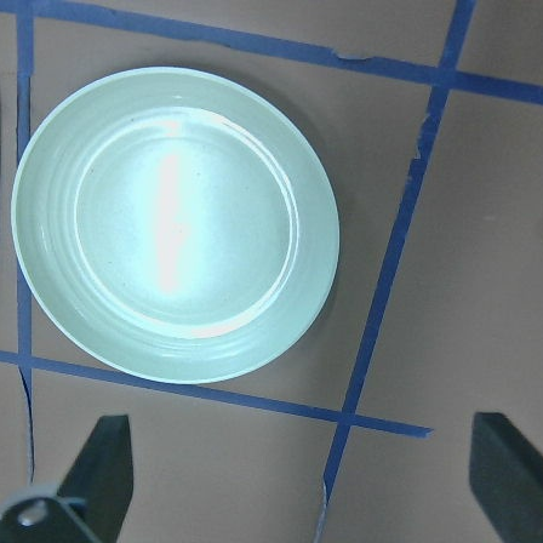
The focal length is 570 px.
4.2 inches: is the plate seen at [175, 218] wider than that? Answer yes or no.
Yes

Estimate the camera's range to the plate seen at [175, 218]. Answer in inches. Just the number.
14.0

